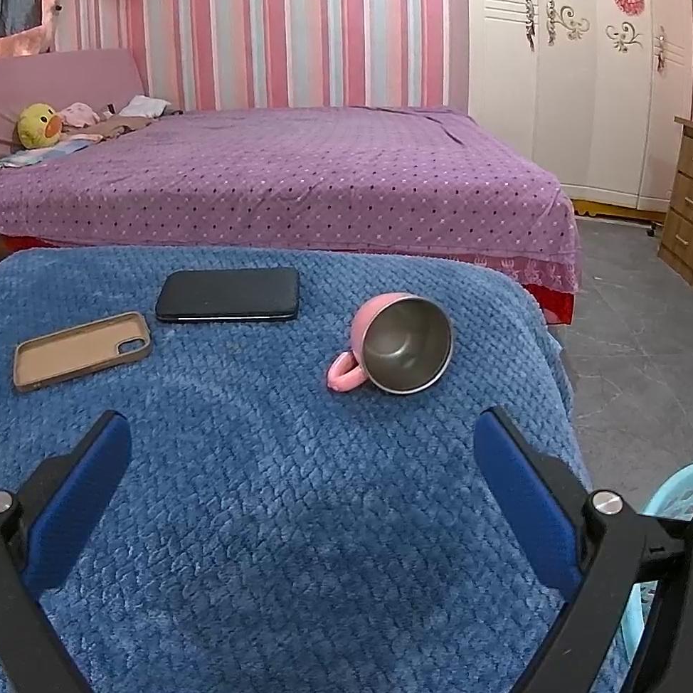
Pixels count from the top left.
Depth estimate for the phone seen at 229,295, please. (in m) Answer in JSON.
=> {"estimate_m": 0.469}
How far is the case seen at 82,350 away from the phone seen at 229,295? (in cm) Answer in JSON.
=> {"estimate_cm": 16.9}
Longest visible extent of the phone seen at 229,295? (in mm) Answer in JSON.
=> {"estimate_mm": 158}
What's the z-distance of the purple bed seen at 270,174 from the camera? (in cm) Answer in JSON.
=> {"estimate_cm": 110.2}
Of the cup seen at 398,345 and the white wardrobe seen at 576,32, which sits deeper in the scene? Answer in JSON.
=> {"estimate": "white wardrobe"}
